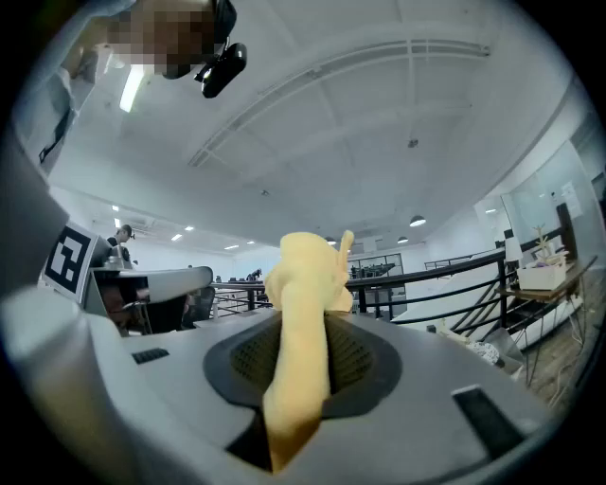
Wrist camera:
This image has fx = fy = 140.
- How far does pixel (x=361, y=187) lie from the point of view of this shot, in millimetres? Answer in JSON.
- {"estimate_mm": 3846}
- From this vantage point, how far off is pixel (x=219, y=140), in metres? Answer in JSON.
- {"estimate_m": 2.043}
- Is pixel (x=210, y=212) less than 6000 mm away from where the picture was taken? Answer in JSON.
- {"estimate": true}
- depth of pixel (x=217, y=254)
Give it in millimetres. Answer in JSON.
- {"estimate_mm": 6120}
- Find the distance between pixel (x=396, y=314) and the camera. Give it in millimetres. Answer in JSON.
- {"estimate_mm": 5893}
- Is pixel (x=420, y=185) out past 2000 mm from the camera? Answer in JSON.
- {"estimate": true}
